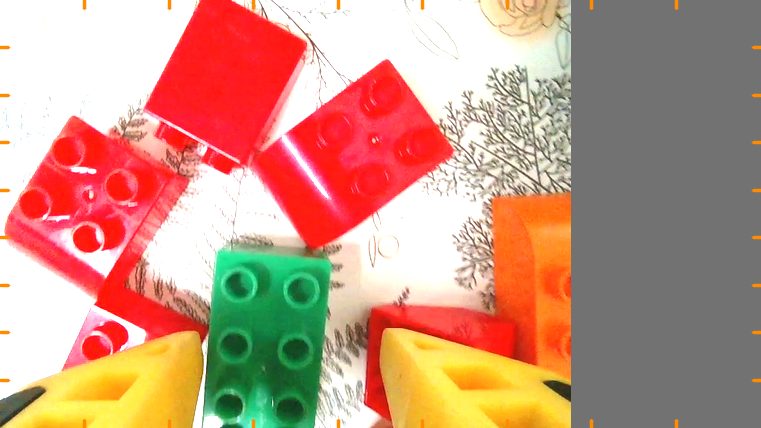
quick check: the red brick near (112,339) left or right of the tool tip left
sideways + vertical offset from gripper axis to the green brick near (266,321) left: 0.7 centimetres, up: 0.6 centimetres
